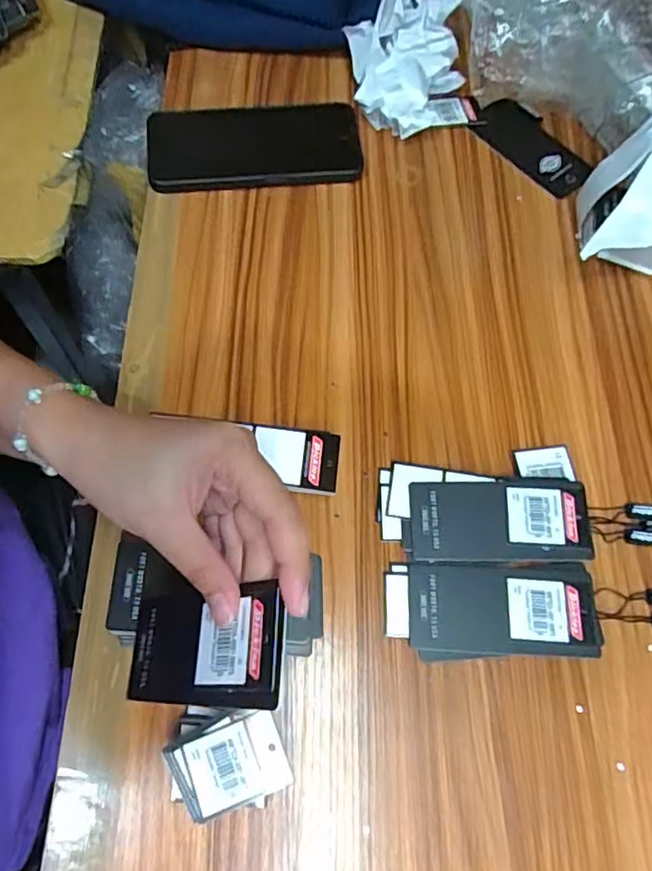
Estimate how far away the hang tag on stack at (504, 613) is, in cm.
35.2
